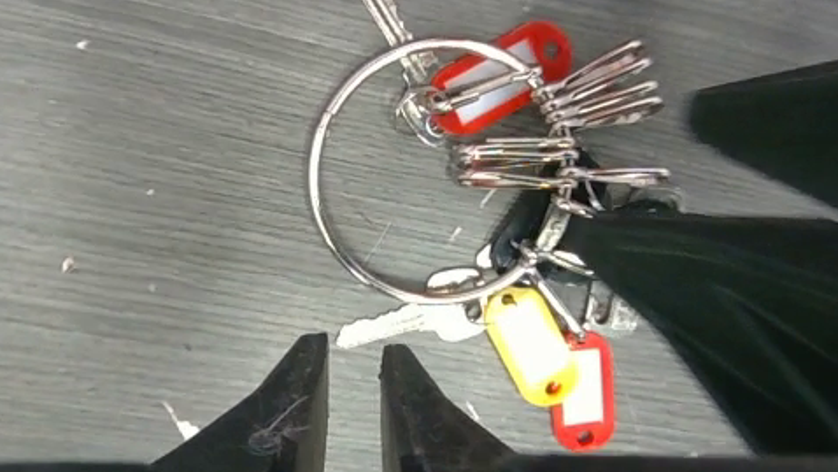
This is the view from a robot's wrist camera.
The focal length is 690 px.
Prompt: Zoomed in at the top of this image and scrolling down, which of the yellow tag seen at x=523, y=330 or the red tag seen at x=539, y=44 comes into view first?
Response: the red tag

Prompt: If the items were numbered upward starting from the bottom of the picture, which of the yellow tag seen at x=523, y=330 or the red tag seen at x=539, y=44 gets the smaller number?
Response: the yellow tag

